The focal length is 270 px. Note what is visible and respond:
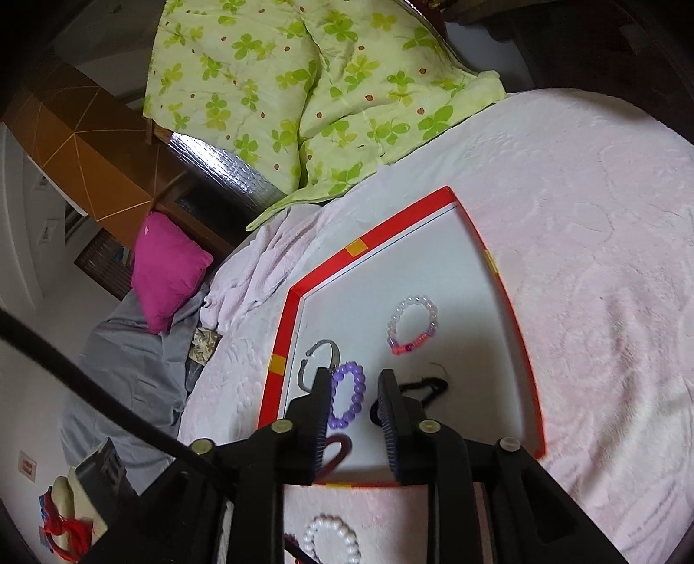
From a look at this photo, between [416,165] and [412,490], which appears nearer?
[412,490]

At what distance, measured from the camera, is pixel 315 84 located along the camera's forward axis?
23.44 inches

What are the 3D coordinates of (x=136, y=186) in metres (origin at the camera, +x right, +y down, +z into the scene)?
(-0.809, -0.452, 0.683)

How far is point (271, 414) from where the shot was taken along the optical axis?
11.04 inches

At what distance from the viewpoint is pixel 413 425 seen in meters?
0.081

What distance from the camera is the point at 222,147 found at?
75.1cm

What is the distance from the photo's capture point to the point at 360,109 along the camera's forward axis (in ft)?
1.881

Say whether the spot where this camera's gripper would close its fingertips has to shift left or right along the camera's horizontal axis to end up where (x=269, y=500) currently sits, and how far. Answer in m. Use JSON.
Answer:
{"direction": "left", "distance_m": 0.021}

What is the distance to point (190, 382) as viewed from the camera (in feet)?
2.184

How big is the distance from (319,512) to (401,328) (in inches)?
7.42

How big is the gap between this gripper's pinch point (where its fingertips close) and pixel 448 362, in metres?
0.092

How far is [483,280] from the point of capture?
201mm

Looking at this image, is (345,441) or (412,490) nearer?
(412,490)

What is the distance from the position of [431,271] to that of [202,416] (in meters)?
0.551

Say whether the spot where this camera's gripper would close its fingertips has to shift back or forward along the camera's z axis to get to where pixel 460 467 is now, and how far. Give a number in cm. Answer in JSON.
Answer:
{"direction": "back", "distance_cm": 7.1}

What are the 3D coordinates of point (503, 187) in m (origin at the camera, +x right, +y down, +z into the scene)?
(0.172, -0.134, 0.244)

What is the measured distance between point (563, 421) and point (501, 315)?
91mm

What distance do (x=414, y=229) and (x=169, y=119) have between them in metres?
1.021

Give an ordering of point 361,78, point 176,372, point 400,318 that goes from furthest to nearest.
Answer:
point 176,372
point 361,78
point 400,318

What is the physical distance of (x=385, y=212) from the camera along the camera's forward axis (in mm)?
393

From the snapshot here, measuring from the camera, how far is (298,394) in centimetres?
29.1

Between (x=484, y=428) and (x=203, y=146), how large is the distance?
1175 millimetres

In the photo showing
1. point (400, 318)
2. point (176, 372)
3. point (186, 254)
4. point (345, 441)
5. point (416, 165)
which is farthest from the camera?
point (186, 254)

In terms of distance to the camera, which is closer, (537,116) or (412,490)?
(412,490)

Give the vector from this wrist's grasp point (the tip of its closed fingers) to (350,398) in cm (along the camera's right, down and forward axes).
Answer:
(-0.2, 4.7, 10.4)

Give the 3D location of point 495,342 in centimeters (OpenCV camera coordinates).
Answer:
(10.2, 2.6, 16.9)

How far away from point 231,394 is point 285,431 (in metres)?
0.411
